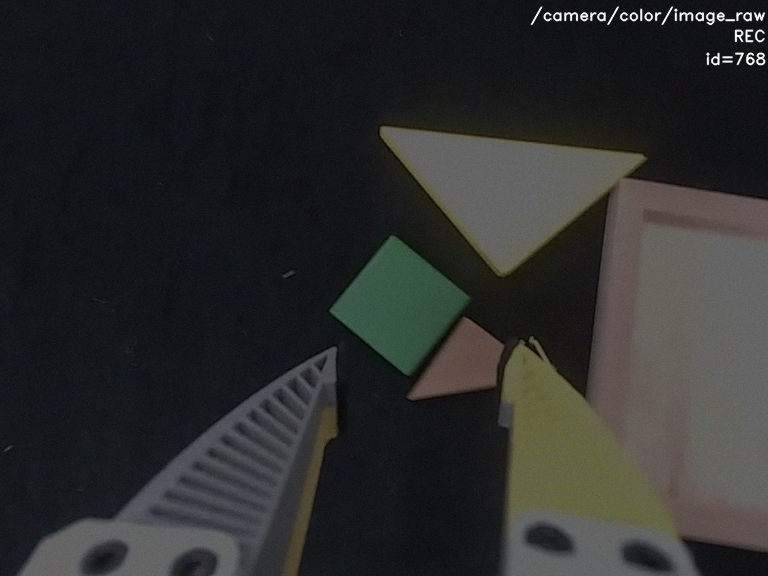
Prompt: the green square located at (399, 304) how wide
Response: Approx. 0.036 m

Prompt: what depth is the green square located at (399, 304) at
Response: Approx. 0.186 m

